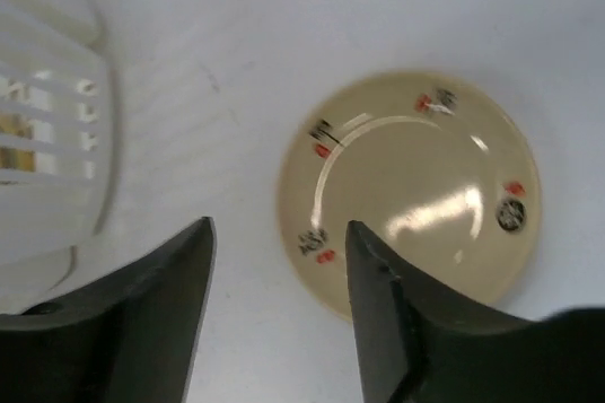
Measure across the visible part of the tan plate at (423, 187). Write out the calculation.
Real size ≈ 16.4 cm
Edge pixels: (277, 206), (538, 176)
Size in the image = √((538 − 277)² + (206 − 176)²) = 263 px
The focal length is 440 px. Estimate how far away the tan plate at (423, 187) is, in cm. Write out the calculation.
Depth = focal length × real size / size in the image = 440 × 16.4 / 263 = 27.4 cm
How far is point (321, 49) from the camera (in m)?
0.323
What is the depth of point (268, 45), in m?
0.344
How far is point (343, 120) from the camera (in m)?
0.300
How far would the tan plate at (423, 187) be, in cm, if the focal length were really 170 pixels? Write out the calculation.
Depth = focal length × real size / size in the image = 170 × 16.4 / 263 = 10.6 cm
